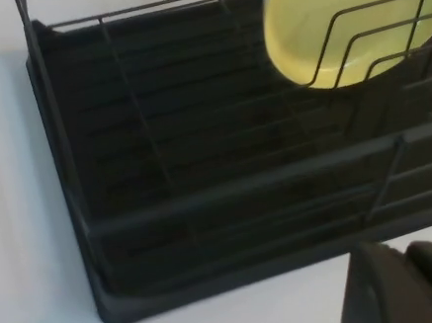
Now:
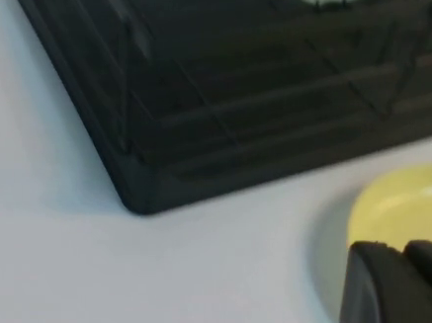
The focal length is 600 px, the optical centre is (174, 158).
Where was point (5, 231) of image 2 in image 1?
out of view
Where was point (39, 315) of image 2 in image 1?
out of view
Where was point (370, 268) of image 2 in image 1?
on the gripper
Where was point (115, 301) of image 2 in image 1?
out of view
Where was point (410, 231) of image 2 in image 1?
out of view
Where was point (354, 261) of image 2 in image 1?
on the gripper
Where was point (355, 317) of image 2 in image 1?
on the gripper
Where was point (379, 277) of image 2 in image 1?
on the gripper
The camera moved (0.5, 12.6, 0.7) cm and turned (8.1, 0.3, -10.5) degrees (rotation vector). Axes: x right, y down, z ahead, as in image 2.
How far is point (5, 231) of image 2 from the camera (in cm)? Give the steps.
Match in image 1: out of view, so can't triangulate
Depth ≈ 40.5 cm
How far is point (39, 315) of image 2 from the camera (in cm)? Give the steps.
Match in image 1: out of view, so can't triangulate
Depth ≈ 36.3 cm
